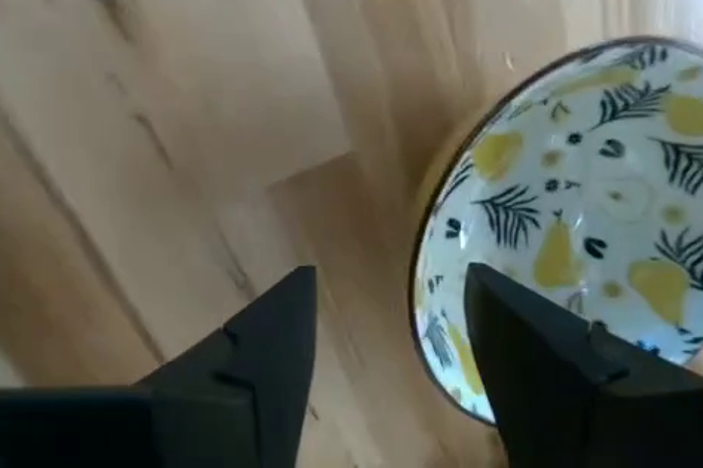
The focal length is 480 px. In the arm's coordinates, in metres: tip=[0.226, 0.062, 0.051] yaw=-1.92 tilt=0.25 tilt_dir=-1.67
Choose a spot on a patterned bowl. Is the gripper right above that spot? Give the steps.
Patterned bowl: pixel (602, 216)
Going straight down, the gripper lands at: (335, 201)
Error right in the image ≈ 0.093 m
Error up in the image ≈ -0.006 m
Image right, in the arm's axes = (cos(yaw), sin(yaw)) = (cos(-1.92), sin(-1.92)) = (-0.342, -0.940)
Image up, in the arm's axes = (-sin(yaw), cos(yaw)) = (0.940, -0.342)
Move = error right * image right + error up * image up = 0.093 * (-0.342, -0.940) + (-0.006) * (0.940, -0.342) = (-0.037, -0.085) m
Goal = tip + move = (0.226, 0.062) + (-0.037, -0.085) = (0.189, -0.023) m
Distance to move = sqrt((-0.037)^2 + (-0.085)^2) = 0.093 m
Lined up (within 0.02 m)? 0.093 >= 0.02, so no
